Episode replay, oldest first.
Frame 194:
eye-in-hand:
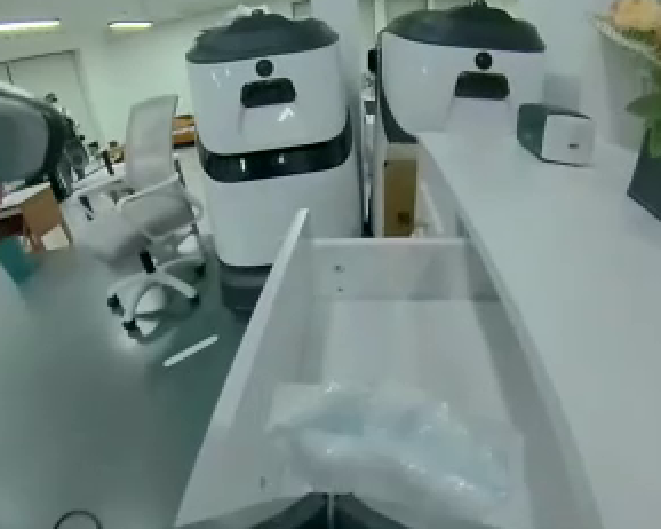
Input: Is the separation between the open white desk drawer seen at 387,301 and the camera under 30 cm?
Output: Nope
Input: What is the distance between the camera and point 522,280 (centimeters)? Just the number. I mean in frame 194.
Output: 23.9
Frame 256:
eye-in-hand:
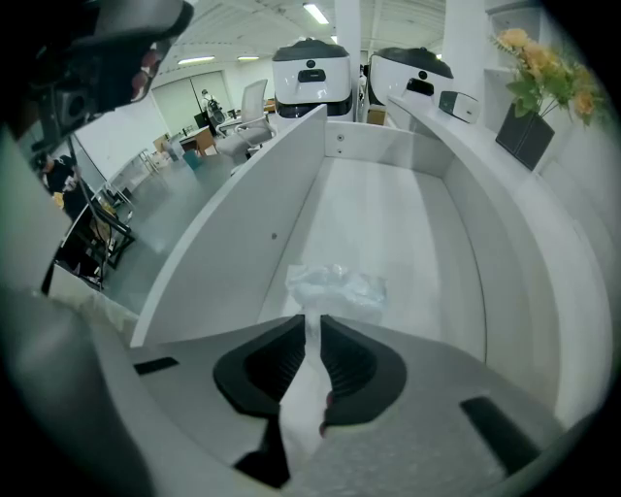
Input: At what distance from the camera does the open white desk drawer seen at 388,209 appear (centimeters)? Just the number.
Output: 21.9
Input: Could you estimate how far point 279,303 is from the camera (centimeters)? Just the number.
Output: 15.6
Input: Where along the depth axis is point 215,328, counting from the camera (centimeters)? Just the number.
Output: 8.6
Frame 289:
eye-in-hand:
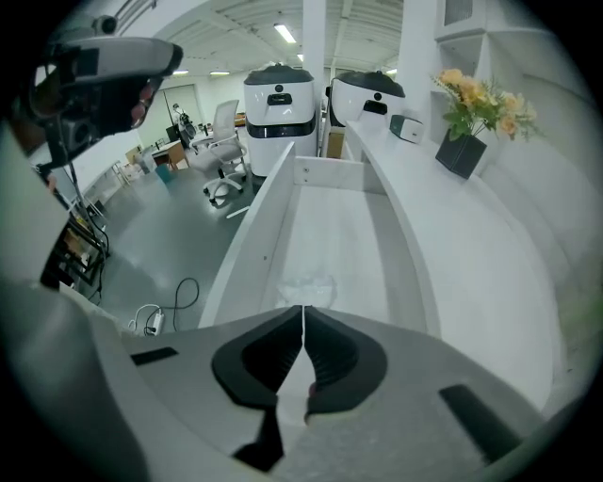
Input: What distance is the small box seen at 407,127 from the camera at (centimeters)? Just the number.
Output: 36.7
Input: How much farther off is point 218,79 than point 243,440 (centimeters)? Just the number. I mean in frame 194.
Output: 85.0
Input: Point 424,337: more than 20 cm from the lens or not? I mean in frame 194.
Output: Yep
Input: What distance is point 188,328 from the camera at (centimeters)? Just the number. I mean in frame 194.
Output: 142.2
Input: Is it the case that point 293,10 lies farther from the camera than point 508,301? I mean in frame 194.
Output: Yep
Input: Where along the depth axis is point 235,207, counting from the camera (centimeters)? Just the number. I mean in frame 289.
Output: 130.9
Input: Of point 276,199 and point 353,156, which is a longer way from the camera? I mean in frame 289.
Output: point 353,156
